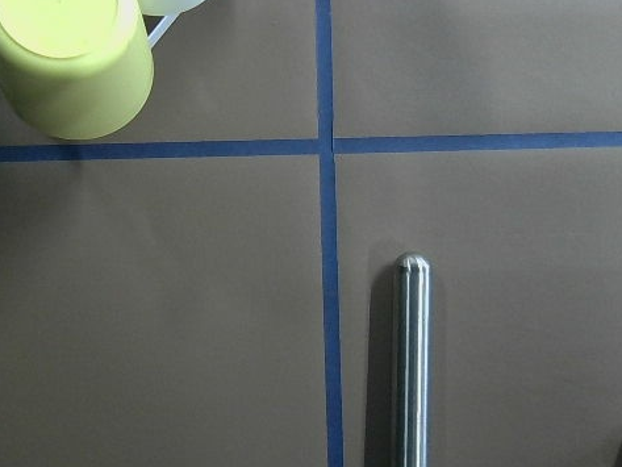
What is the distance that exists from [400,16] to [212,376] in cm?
25.4

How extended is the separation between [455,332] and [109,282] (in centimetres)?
21.7

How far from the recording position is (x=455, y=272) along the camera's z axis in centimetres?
38.8

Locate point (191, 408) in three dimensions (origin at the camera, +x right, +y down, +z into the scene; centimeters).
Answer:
(-7.4, 10.8, 38.0)

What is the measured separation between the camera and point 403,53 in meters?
0.383

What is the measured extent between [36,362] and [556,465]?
0.330 metres

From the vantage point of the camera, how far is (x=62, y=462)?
376 millimetres

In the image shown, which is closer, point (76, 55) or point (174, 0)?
point (76, 55)

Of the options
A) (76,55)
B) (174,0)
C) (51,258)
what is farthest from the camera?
(51,258)

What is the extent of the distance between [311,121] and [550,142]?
152mm

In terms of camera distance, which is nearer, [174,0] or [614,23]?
[174,0]

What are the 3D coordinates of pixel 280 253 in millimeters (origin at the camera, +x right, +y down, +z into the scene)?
(-19, 12, 381)

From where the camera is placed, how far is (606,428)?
396mm

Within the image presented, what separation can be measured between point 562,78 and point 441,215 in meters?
0.116

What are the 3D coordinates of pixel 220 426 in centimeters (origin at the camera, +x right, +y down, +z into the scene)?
(-5.6, 11.9, 38.1)

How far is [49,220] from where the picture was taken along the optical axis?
0.372 metres

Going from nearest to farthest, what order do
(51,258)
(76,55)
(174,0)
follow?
(76,55), (174,0), (51,258)

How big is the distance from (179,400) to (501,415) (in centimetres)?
20.1

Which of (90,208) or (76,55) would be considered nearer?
(76,55)

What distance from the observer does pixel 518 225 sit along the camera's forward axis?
15.34 inches

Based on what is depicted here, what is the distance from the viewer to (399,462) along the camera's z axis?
37.6 cm

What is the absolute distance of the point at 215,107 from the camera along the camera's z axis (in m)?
0.377

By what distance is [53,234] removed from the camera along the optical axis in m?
0.372
